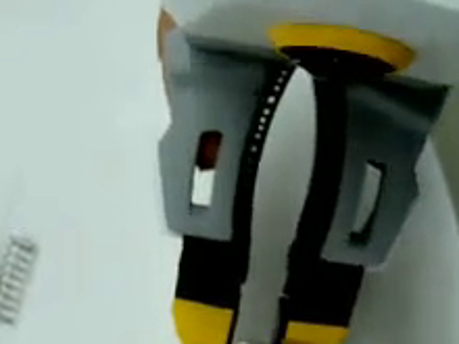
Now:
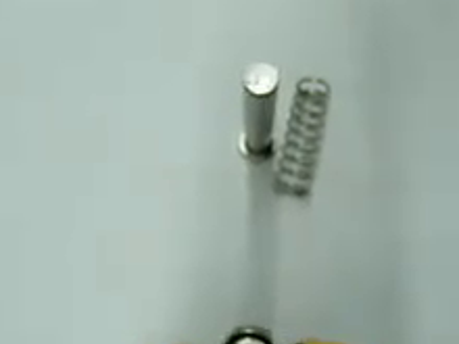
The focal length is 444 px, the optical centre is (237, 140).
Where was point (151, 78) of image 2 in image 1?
out of view
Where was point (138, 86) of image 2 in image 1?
out of view
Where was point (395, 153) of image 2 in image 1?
[80, 289]
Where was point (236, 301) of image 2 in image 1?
out of view
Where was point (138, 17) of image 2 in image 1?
out of view
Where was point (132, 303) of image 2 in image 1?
out of view
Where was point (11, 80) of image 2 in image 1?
out of view
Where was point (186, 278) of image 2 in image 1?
out of view
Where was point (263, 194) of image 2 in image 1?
out of view
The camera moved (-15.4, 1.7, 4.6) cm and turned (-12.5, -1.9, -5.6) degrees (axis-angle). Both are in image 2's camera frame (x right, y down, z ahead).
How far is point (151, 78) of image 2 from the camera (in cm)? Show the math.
In image 1: out of view, so can't triangulate
Depth ≈ 20.9 cm
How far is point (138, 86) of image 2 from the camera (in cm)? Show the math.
In image 1: out of view, so can't triangulate
Depth ≈ 20.8 cm
